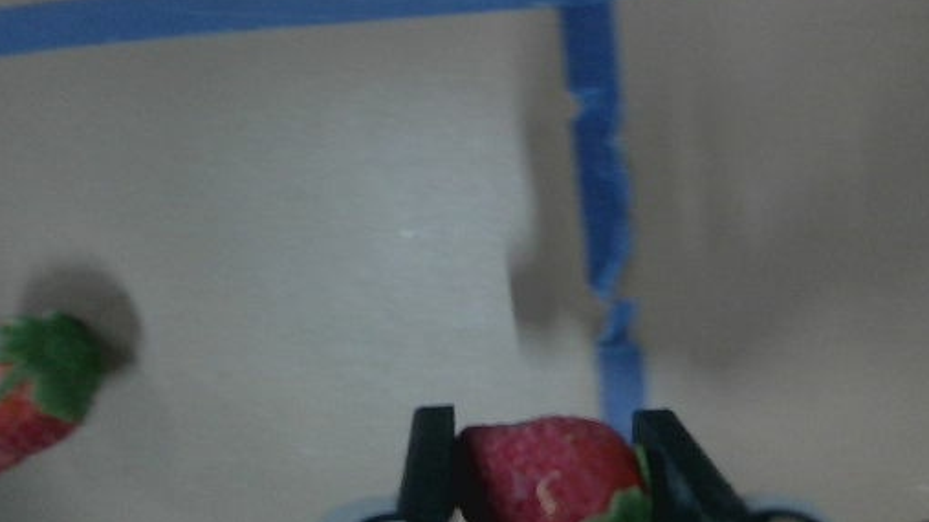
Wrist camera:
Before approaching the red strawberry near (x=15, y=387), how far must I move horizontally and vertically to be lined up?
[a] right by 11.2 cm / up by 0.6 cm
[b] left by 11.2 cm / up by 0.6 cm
b
